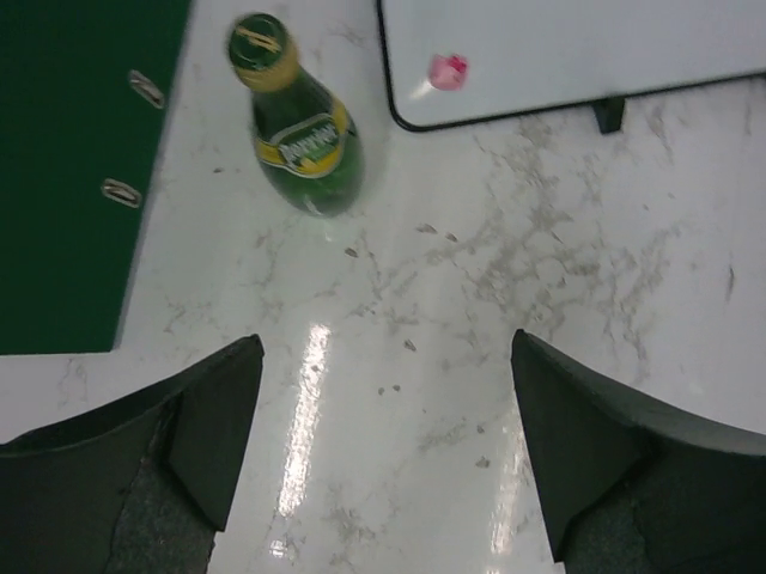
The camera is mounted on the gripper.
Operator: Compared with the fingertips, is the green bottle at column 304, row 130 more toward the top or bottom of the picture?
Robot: top
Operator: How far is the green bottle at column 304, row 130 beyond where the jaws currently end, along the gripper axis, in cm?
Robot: 13.3cm
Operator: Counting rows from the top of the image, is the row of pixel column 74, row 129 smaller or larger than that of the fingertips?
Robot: smaller
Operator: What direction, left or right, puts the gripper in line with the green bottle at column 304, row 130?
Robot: left
